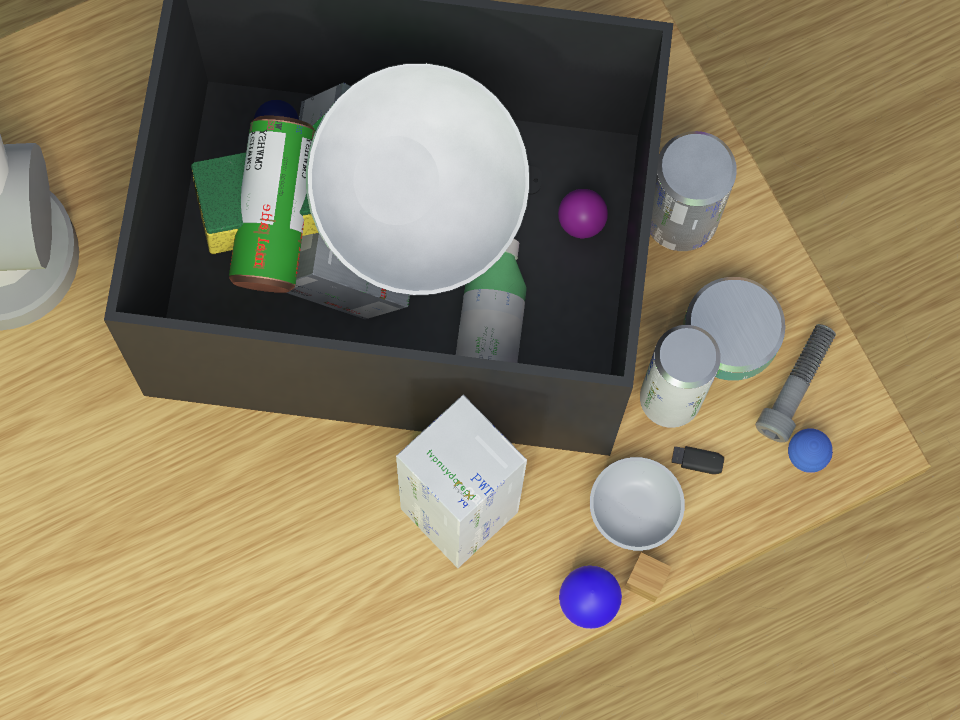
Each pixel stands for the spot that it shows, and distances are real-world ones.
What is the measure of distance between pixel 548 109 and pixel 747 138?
97.1 cm

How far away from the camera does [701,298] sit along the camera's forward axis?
5.809 ft

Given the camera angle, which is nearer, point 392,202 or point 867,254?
point 392,202

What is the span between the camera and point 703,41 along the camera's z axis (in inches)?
109.28

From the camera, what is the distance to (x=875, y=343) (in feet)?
8.739

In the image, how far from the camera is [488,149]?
5.464 ft

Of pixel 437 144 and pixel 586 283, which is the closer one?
pixel 437 144

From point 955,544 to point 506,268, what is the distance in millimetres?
1055

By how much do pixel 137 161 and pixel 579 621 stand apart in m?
0.510

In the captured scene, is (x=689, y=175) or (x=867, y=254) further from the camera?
(x=867, y=254)

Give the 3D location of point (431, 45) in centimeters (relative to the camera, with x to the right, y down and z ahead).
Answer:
(-4.0, -26.0, 171.9)

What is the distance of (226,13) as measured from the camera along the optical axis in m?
1.710

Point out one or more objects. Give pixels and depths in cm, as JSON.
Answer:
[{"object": "bowl", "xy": [637, 503], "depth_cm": 175.2}]

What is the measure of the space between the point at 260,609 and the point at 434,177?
38.5cm

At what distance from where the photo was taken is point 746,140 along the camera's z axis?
273.8cm

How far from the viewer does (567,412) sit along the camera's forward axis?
164.9 centimetres

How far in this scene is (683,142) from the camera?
5.631 feet

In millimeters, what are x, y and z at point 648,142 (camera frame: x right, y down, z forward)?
(133, -171, 1640)
